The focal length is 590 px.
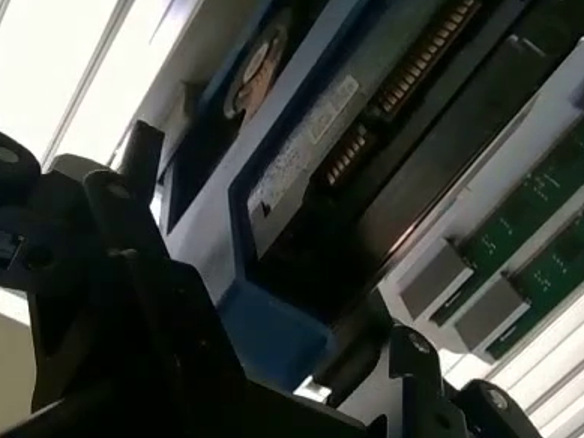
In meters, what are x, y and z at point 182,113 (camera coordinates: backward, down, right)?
(-0.214, -0.039, -0.040)

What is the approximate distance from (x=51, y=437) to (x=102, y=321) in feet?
0.08

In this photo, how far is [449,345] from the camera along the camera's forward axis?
0.31 metres

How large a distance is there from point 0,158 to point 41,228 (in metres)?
0.01

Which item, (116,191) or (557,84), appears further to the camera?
(557,84)

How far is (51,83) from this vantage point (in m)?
0.23

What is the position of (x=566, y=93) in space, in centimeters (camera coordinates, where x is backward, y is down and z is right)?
(-25.6, -5.1, 11.0)

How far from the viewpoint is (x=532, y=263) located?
0.948 ft

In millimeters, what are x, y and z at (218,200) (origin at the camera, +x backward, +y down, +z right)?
(-124, -4, -16)

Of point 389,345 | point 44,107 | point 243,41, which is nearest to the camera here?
point 389,345

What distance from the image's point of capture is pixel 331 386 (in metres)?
0.12

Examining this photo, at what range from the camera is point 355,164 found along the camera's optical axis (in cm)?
10.0

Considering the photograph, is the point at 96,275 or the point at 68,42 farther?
the point at 68,42

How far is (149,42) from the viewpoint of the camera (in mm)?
230

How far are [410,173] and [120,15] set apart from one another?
0.17m

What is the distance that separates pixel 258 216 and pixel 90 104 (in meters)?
0.16

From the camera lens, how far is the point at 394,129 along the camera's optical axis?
0.10m

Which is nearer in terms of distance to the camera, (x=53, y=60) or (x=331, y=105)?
(x=331, y=105)

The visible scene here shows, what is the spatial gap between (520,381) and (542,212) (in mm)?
132

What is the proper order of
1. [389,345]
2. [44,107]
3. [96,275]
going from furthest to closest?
[44,107], [389,345], [96,275]

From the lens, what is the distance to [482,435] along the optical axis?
106 mm

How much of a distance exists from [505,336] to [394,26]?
21.7 centimetres

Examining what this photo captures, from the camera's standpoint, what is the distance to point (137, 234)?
0.325ft
